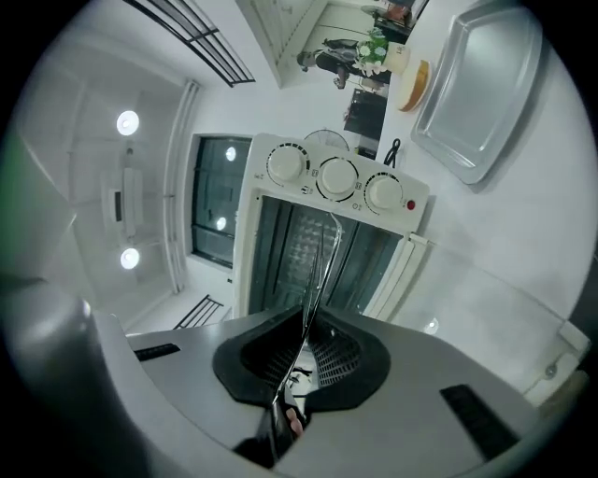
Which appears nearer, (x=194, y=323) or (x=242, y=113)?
(x=242, y=113)

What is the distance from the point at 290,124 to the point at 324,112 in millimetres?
716

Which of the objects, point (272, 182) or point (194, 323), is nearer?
point (272, 182)

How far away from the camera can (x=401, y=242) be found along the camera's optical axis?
0.184 m

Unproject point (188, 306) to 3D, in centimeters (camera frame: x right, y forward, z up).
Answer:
(-344.3, 315.3, -198.4)

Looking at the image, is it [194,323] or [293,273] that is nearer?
[293,273]

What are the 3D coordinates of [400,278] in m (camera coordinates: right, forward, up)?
(0.132, 0.175, -0.057)

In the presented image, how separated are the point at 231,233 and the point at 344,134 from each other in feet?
11.472

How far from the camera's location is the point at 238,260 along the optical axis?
0.660 feet

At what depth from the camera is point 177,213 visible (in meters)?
3.085

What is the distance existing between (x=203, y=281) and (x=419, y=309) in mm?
4894

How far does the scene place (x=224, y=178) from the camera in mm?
3117

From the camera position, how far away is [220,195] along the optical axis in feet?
10.656

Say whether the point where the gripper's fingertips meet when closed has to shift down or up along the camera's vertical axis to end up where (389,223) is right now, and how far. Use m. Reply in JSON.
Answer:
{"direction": "up", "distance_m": 0.073}

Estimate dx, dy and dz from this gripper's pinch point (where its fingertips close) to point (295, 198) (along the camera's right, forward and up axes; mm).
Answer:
(-7, 63, 102)

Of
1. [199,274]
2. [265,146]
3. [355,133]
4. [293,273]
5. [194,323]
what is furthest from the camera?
[199,274]

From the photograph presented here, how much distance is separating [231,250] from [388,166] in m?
4.139

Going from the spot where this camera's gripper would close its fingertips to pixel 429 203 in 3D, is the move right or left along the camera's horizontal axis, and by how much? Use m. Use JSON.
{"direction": "right", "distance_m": 0.195}

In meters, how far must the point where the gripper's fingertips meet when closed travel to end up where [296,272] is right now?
0.366

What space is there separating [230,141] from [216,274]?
11.479 ft

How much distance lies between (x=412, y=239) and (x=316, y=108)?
10.603 ft

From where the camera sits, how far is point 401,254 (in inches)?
7.10

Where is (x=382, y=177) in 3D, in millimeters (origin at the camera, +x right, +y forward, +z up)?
(92, 153, 74)

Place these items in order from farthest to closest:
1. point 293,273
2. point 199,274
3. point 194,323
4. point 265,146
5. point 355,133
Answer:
point 199,274, point 194,323, point 355,133, point 293,273, point 265,146

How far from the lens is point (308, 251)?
44.2 centimetres

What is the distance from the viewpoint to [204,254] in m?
3.780

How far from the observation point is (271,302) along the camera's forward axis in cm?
39.9
